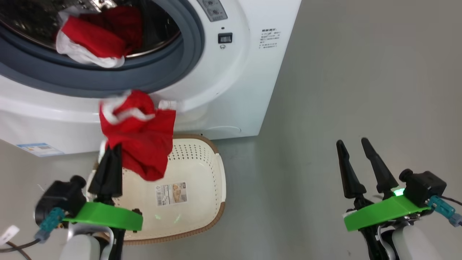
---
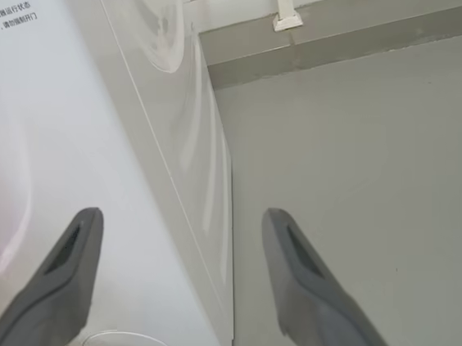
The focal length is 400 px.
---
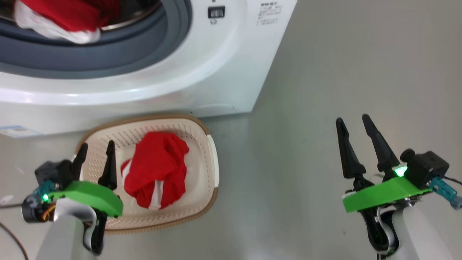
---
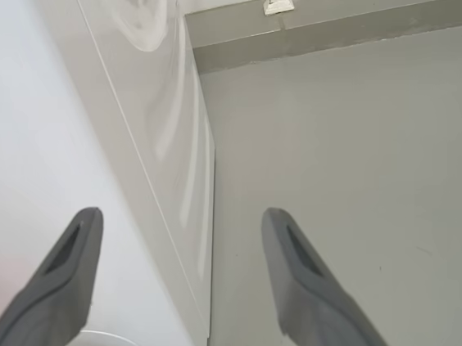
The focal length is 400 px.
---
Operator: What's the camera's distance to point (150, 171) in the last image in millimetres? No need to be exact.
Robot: 331 mm
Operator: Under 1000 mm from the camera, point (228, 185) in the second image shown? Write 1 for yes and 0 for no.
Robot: 1
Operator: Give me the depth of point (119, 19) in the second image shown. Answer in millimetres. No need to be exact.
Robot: 283 mm
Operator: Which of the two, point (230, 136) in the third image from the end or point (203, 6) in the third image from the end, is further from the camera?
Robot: Point (203, 6) in the third image from the end
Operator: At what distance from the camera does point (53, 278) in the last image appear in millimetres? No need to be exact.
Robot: 76 mm
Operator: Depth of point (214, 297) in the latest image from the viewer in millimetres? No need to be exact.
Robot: 542 mm
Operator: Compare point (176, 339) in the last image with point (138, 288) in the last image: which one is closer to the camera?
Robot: Point (138, 288) in the last image
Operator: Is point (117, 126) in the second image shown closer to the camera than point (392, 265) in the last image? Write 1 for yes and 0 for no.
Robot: 1
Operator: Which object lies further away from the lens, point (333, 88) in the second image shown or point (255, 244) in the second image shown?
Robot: Point (333, 88) in the second image shown
